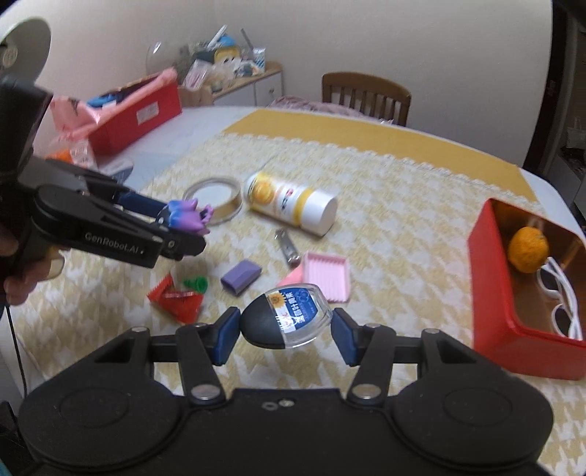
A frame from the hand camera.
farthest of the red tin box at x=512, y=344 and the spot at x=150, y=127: The spot at x=150, y=127
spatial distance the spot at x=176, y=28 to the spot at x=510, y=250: 129.9 cm
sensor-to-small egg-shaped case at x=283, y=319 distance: 13.9 cm
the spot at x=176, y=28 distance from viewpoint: 78.7 cm
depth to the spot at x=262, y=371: 20.0 cm
